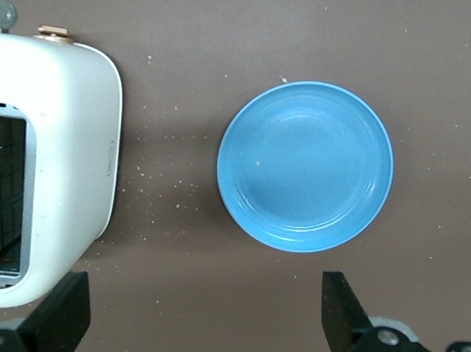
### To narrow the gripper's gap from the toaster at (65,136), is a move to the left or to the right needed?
Left

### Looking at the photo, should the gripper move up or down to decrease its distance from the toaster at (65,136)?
Up

